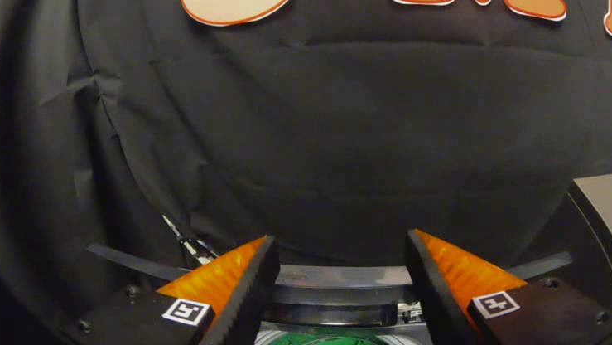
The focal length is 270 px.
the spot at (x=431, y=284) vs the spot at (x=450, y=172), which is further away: The farther one is the spot at (x=450, y=172).
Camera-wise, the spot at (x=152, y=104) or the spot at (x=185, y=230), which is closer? The spot at (x=152, y=104) sits closer.
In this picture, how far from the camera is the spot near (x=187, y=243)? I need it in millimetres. 831 mm, roughly.
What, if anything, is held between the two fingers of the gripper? Nothing is held between the gripper's fingers.
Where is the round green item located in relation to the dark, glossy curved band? The round green item is directly below the dark, glossy curved band in the view.
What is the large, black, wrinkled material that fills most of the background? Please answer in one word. Cloth
